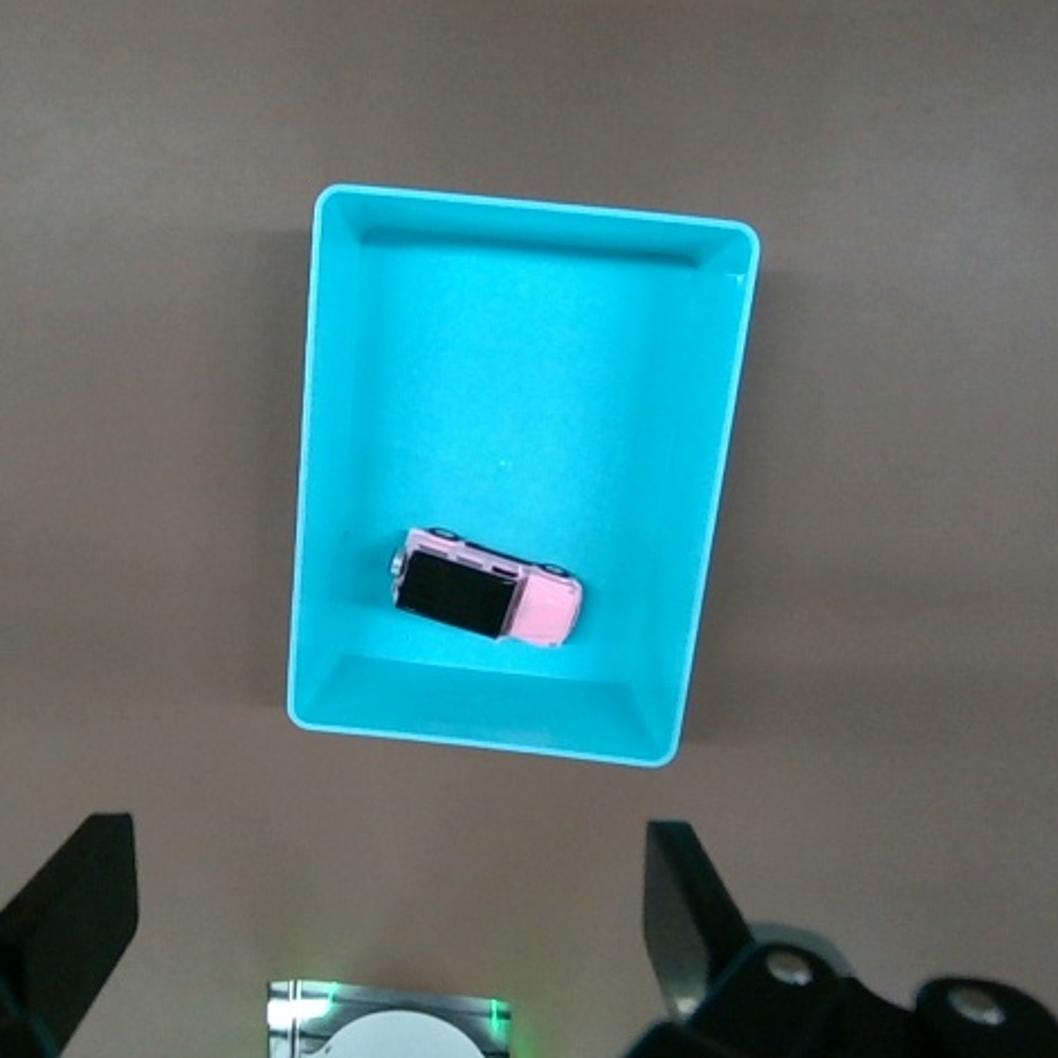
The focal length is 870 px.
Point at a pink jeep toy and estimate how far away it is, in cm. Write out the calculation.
Pixel: (452, 580)
Endpoints: (472, 630), (497, 553)
Span in pixels = √((497 − 472)² + (630 − 553)²) = 81 px
Actual span ≈ 5.4 cm
Distance = focal length × actual span / span in pixels = 870 × 5.4 / 81 = 58.0 cm
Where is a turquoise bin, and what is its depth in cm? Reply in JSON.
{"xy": [522, 362], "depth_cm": 57.6}
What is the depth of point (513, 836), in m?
0.65
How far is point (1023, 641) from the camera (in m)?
0.60
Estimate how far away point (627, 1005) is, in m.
0.68
